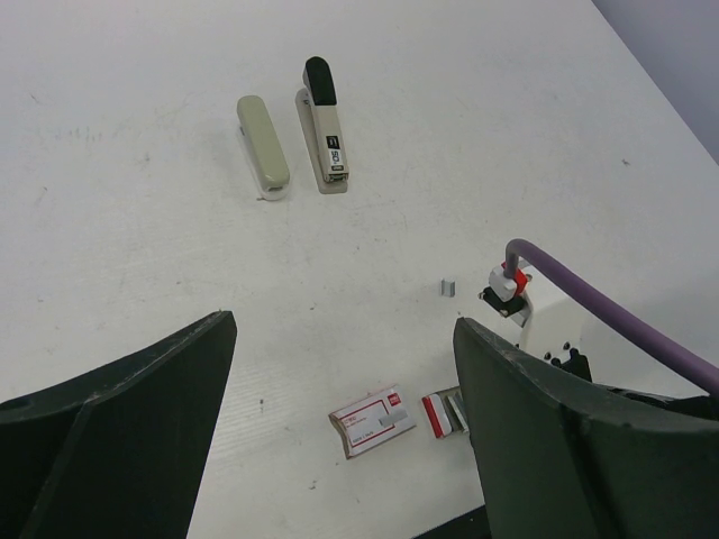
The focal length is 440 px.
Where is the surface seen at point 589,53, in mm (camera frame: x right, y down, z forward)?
(391, -373, 737)

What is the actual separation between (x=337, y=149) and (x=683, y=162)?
55.9cm

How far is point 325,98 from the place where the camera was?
18.74 inches

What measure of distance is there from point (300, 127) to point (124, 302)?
27.4 cm

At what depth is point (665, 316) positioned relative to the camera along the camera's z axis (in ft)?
1.722

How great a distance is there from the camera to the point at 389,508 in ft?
1.194

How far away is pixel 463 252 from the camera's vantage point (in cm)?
49.5

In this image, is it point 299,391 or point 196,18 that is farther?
point 196,18

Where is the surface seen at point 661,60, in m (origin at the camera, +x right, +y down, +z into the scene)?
(0.533, -0.376, 0.765)

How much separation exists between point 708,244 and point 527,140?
28.7 cm

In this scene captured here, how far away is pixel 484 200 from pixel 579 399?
0.484 m

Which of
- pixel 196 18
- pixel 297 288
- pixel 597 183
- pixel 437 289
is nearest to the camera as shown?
pixel 297 288

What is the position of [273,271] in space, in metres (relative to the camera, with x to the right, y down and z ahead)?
(-0.081, -0.003, 0.431)

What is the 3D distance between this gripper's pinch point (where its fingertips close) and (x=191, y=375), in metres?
0.053

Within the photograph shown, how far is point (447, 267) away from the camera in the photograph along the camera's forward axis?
0.481 meters

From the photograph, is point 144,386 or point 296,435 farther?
point 296,435

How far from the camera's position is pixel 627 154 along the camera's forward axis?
64.3cm

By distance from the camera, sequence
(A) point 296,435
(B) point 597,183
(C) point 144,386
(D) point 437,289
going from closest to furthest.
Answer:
1. (C) point 144,386
2. (A) point 296,435
3. (D) point 437,289
4. (B) point 597,183

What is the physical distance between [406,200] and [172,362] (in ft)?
1.412

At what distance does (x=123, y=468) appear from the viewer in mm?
81

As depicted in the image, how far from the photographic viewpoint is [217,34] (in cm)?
55.0

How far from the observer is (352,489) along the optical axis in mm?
364

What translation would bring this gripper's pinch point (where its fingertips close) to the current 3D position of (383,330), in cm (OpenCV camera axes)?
(3.1, 3.8, 28.2)

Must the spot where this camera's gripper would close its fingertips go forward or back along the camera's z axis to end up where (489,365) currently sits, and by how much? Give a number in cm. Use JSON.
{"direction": "back", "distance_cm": 4.2}

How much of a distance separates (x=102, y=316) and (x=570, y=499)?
0.397 metres

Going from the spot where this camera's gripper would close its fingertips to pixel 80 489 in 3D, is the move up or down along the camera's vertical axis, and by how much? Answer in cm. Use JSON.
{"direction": "down", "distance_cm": 1.7}

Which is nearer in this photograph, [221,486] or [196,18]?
[221,486]
